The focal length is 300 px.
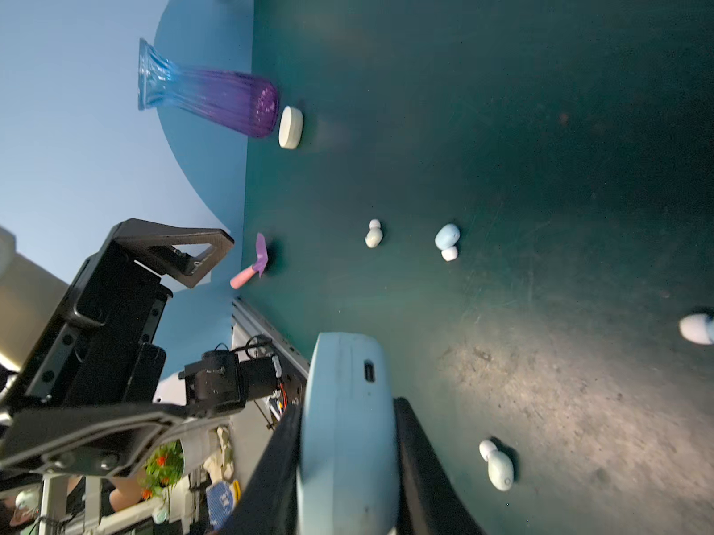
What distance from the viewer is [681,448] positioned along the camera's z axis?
164 millimetres

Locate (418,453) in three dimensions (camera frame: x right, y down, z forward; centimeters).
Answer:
(1.5, 4.4, 8.0)

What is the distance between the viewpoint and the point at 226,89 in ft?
1.61

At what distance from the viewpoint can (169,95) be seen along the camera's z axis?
46.6cm

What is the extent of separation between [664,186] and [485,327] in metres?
0.12

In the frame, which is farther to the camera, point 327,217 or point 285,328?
point 285,328

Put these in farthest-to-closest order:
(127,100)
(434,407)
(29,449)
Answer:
(127,100)
(434,407)
(29,449)

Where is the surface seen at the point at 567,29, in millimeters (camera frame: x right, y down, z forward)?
(131, -139, 190)

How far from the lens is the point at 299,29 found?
1.517 ft

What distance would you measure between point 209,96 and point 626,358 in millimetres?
601

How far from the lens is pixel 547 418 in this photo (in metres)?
0.21

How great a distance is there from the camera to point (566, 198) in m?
0.20

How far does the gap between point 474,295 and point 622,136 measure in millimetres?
125

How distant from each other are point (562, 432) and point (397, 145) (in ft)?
0.82

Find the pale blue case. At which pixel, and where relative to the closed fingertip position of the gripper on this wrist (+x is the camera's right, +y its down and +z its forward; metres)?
(346, 417), offset (-0.001, -0.010, -0.018)

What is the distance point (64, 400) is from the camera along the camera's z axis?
0.502 ft

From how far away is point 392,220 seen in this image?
31.1 centimetres

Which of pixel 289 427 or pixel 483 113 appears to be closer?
pixel 289 427
